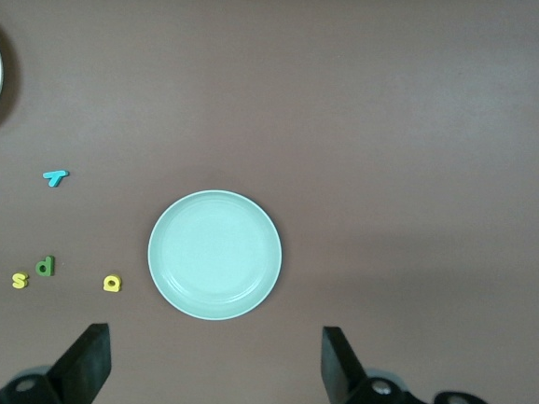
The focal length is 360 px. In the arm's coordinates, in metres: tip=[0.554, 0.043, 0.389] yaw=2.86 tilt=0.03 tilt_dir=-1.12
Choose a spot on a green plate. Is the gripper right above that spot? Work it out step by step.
Green plate: pixel (215, 255)
Where the gripper would land: (238, 218)
Gap right in the picture ≈ -0.037 m
Gap up in the picture ≈ -0.056 m
Picture right, in the arm's axes = (cos(yaw), sin(yaw)) = (cos(2.86), sin(2.86)) = (-0.961, 0.278)
Picture up, in the arm's axes = (-sin(yaw), cos(yaw)) = (-0.278, -0.961)
Move = gap right * picture right + gap up * picture up = -0.037 * (-0.961, 0.278) + (-0.056) * (-0.278, -0.961) = (0.051, 0.044) m
Goal = tip + move = (0.554, 0.043) + (0.051, 0.044) = (0.605, 0.087) m
Length of the move = sqrt(0.051^2 + 0.044^2) = 0.067 m
Lined up (within 0.02 m)? 0.067 >= 0.02, so no
